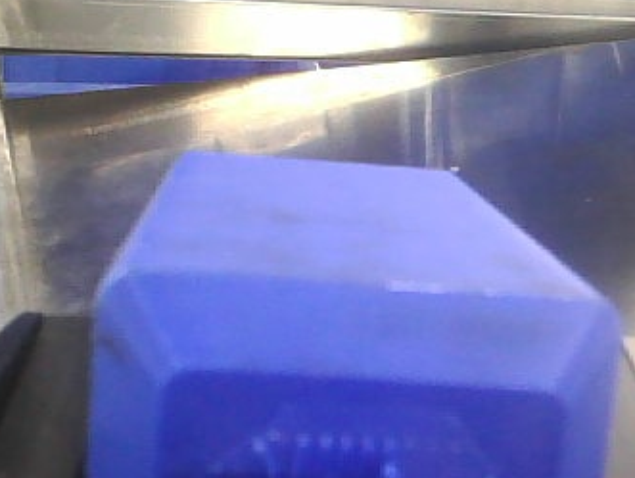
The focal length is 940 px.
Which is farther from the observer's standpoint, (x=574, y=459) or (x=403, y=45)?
(x=403, y=45)

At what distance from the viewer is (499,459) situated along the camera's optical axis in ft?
0.244

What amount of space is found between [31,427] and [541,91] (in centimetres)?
55.5

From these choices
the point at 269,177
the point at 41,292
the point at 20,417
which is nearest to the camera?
the point at 20,417

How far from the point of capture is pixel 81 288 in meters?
0.457

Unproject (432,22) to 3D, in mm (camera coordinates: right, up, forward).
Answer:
(75, 142, 614)

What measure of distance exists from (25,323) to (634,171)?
0.500m

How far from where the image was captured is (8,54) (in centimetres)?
54.8

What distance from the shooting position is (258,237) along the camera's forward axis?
89 millimetres

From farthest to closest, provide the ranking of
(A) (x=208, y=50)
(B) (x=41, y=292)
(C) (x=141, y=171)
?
1. (A) (x=208, y=50)
2. (C) (x=141, y=171)
3. (B) (x=41, y=292)

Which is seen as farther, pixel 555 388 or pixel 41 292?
pixel 41 292

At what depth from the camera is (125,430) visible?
2.95 inches

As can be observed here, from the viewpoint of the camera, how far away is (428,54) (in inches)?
24.84

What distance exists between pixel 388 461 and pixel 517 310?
0.053 feet

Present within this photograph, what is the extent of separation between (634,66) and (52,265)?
40.3 centimetres

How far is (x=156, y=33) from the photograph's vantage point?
55.9 centimetres

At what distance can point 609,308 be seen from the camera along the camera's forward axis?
0.268 ft

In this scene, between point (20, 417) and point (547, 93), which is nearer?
point (20, 417)

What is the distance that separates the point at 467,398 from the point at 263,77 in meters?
0.534

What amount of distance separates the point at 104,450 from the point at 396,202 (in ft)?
0.146

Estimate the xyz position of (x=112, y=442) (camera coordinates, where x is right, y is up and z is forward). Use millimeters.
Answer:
(-16, -16, 77)

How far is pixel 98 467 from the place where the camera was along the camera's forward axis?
7.9 cm

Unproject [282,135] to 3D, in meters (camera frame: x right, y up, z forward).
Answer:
(-0.020, 0.061, 0.553)
